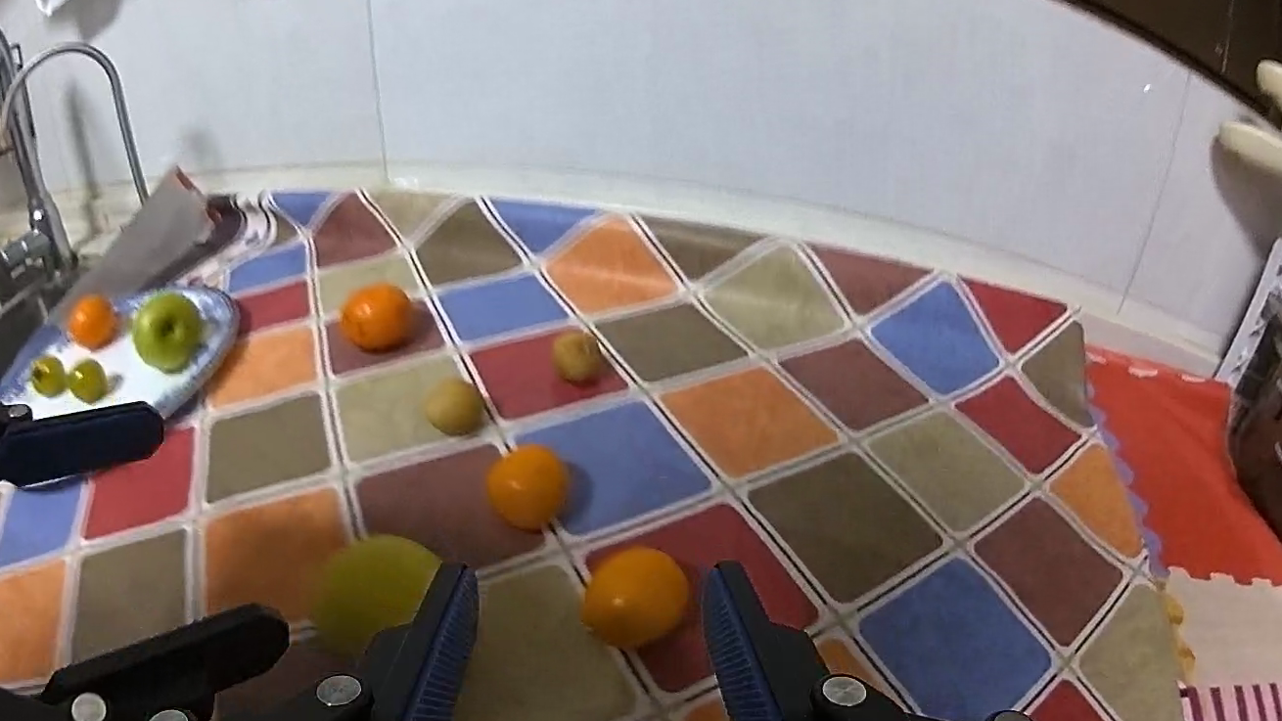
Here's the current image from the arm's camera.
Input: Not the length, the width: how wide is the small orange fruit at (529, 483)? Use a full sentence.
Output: The estimated width of the small orange fruit at (529, 483) is 32 millimetres.
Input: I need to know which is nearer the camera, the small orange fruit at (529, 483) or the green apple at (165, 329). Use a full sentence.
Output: Of the two, the small orange fruit at (529, 483) and the green apple at (165, 329), the one nearest the camera is the small orange fruit.
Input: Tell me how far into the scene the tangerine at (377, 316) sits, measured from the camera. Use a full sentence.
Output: As far as I can tell, the tangerine at (377, 316) is 318 millimetres from the camera.
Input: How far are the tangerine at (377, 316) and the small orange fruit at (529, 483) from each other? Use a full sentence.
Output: The 3D distance between the tangerine at (377, 316) and the small orange fruit at (529, 483) comes to 154 millimetres.
